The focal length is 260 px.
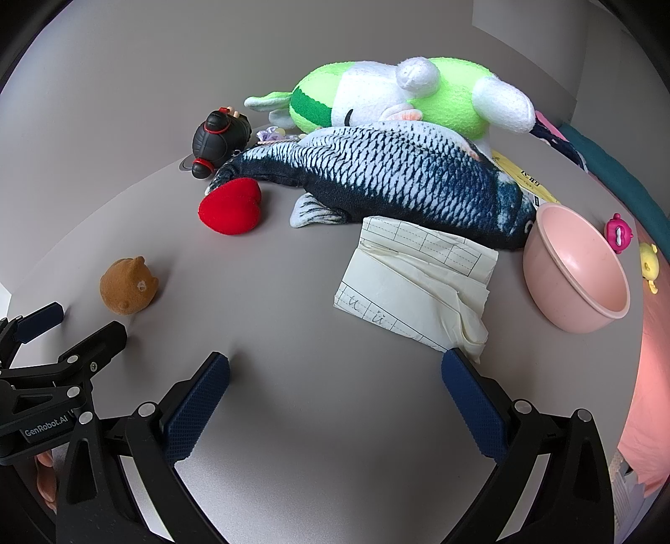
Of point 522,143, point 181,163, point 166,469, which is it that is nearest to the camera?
point 166,469

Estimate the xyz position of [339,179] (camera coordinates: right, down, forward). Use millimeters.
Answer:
(3, -61, 146)

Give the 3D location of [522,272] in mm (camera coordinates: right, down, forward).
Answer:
(138, -7, 153)

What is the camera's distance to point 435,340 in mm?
111

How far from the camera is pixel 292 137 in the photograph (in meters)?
0.194

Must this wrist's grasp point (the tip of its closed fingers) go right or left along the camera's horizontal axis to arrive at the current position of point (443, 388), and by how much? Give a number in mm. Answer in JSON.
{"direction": "right", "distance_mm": 52}

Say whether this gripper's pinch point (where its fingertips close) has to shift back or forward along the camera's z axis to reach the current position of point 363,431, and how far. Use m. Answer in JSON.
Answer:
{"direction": "back", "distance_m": 0.028}

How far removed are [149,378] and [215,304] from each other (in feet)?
0.198

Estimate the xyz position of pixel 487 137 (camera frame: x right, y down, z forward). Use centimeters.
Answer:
(12.5, -11.8, 15.9)

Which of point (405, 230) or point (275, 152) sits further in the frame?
point (275, 152)

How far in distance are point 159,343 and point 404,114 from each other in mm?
214

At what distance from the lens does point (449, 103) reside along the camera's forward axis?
134 millimetres

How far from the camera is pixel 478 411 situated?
0.235ft

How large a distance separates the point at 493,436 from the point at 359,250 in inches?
3.88

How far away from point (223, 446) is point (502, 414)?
0.115 metres

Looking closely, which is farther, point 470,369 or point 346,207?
point 346,207

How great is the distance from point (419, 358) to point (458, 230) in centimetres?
7.9

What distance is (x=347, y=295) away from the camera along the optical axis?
126 mm

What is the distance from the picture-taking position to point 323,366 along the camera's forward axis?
120 mm

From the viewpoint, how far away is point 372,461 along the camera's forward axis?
9.2 cm

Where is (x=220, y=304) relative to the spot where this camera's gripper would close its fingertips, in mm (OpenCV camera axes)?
(-68, -23, 9)

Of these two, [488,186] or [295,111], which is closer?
[488,186]

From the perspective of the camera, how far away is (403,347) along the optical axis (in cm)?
12.4

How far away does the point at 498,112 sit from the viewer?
116mm

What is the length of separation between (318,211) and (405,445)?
0.140 meters

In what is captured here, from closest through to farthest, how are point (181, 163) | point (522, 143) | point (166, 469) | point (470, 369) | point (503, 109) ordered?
point (166, 469)
point (470, 369)
point (503, 109)
point (181, 163)
point (522, 143)

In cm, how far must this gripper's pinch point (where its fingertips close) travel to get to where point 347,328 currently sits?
1.4
